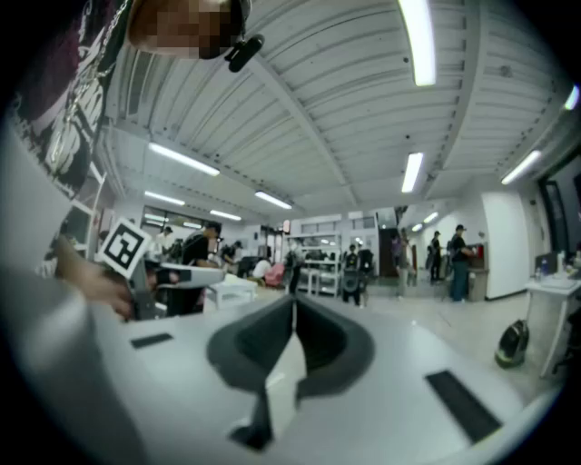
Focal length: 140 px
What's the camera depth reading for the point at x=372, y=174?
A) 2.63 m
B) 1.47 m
A) 2.63 m

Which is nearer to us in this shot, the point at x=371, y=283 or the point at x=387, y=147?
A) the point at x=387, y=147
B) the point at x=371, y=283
A) the point at x=387, y=147

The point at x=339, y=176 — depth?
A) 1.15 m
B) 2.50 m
B) 2.50 m

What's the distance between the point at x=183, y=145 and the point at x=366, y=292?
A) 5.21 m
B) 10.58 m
A) 5.21 m

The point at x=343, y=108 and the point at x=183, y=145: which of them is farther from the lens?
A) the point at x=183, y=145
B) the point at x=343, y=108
A) the point at x=183, y=145

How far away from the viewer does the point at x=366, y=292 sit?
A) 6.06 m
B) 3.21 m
B) 3.21 m

